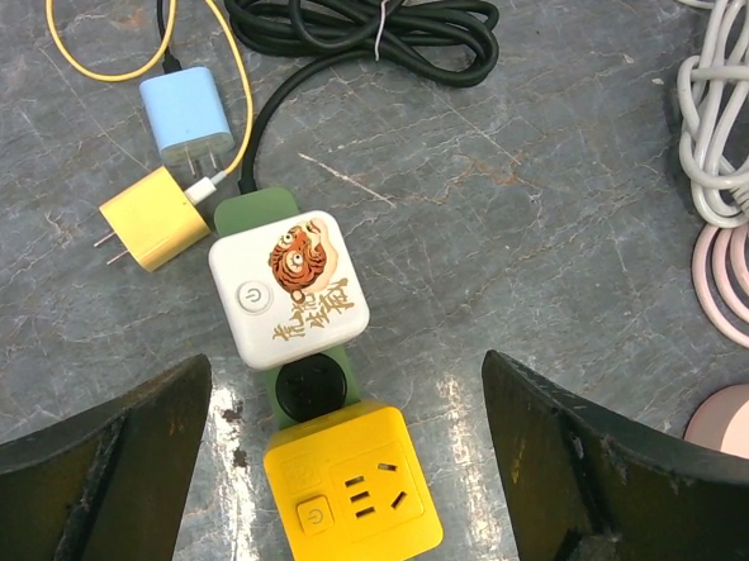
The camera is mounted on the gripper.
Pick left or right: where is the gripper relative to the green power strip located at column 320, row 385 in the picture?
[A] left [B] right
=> B
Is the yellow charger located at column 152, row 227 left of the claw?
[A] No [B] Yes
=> B
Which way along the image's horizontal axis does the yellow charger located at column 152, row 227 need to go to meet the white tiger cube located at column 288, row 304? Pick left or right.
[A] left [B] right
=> B
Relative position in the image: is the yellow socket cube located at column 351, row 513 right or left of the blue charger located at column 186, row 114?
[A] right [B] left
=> A
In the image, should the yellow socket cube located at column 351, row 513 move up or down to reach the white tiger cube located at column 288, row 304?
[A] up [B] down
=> A
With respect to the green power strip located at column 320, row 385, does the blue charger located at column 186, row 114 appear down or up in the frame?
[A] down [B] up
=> B
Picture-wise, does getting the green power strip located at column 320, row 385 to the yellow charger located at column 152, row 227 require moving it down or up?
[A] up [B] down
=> A
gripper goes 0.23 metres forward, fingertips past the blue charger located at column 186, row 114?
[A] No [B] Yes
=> B
